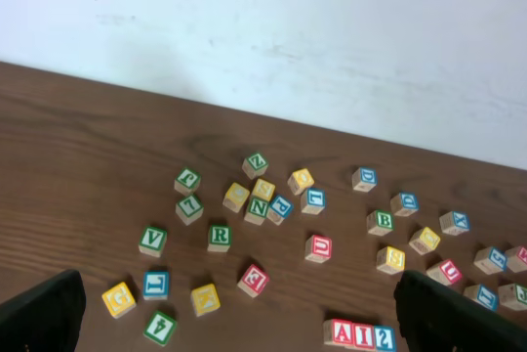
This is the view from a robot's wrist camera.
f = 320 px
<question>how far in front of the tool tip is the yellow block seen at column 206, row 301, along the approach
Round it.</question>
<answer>About 0.22 m, forward only.</answer>
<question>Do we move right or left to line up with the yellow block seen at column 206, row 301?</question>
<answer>Left!</answer>
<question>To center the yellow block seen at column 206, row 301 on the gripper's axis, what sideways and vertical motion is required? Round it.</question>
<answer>Move the gripper 0.04 m left and 0.25 m down.</answer>
